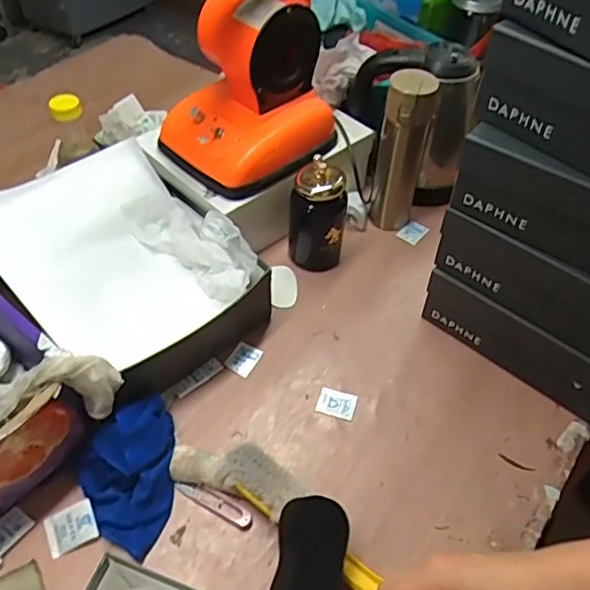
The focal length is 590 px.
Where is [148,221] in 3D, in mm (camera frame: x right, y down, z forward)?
(-195, -98, 790)

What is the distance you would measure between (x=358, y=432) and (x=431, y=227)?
39.6 centimetres

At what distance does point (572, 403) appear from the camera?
0.710 meters

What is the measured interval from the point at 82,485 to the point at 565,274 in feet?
1.847

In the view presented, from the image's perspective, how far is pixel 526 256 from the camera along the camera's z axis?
2.135 ft

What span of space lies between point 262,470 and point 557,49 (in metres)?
0.498

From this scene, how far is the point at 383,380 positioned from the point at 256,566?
269mm

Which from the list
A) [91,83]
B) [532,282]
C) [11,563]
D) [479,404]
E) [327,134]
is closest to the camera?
[11,563]

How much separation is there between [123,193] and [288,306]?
266 millimetres

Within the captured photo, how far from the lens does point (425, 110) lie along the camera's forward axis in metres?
0.797

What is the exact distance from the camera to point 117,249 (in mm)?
786

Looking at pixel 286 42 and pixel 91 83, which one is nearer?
pixel 286 42

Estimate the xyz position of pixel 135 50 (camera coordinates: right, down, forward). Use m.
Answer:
(-0.321, -0.491, 1.191)

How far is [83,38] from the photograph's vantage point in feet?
8.003

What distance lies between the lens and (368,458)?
0.680m

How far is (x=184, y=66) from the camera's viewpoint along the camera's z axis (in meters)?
1.195

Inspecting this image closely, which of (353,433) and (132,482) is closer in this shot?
(132,482)

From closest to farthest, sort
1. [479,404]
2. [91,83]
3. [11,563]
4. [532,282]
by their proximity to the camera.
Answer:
[11,563]
[532,282]
[479,404]
[91,83]

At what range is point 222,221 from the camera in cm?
75.5

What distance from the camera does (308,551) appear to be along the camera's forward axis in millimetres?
582

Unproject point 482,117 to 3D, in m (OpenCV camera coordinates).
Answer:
(0.206, -0.195, 0.655)

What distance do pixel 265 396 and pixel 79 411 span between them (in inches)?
8.51

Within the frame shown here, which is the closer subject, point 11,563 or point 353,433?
point 11,563
